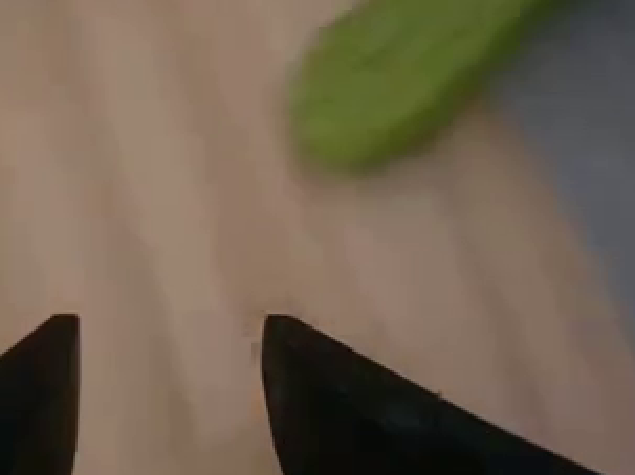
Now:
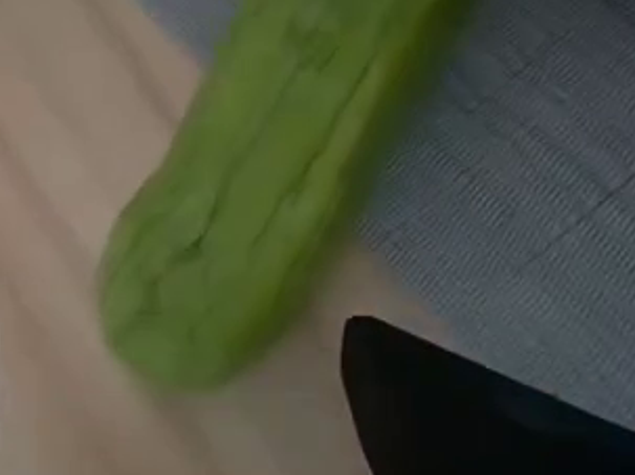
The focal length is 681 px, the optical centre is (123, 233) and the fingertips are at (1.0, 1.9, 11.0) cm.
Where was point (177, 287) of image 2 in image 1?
[348, 86]
